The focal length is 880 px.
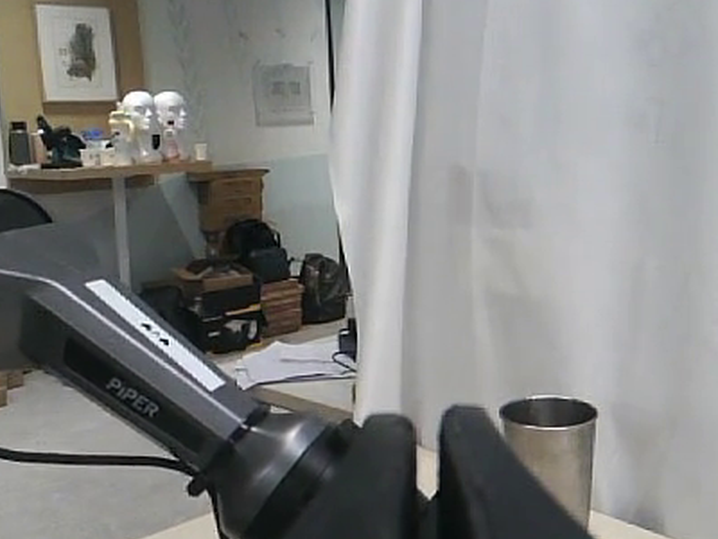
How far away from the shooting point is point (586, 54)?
824mm

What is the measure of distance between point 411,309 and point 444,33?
33.0 cm

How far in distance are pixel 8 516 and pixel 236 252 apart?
6.417 ft

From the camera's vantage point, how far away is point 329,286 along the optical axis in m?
4.632

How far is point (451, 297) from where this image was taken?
1.024 metres

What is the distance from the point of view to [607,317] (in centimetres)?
85.9

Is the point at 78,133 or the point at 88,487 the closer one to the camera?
the point at 88,487

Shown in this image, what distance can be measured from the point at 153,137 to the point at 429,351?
10.612 feet

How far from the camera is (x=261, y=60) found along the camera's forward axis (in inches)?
190.28

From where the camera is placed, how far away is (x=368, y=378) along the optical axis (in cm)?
107.5

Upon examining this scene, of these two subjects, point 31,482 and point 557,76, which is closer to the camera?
point 557,76

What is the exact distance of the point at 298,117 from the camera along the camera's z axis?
16.380 feet

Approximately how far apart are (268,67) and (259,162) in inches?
20.62

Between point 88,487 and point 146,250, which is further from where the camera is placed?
point 146,250

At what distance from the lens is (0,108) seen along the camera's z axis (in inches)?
159.85

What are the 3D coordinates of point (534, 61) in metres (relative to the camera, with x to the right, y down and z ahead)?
(0.174, -0.206, 0.873)

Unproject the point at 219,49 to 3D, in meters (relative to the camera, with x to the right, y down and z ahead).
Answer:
(-0.727, -1.152, 4.674)
